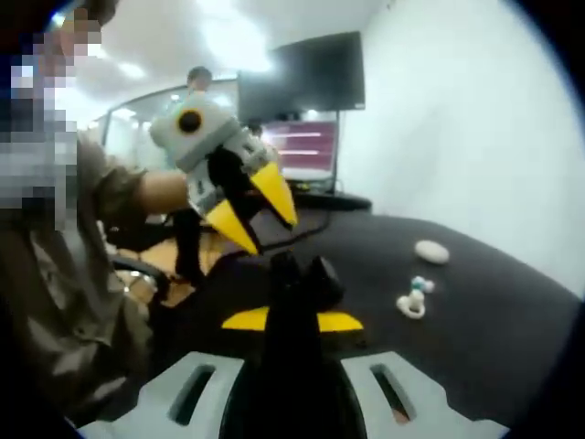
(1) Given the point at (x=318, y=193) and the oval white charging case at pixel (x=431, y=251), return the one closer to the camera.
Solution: The oval white charging case at pixel (x=431, y=251)
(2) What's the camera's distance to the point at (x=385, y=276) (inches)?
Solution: 8 inches
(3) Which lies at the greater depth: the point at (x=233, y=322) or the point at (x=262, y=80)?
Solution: The point at (x=262, y=80)
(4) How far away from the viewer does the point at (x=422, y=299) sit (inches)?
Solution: 5 inches
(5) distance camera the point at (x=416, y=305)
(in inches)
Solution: 5 inches
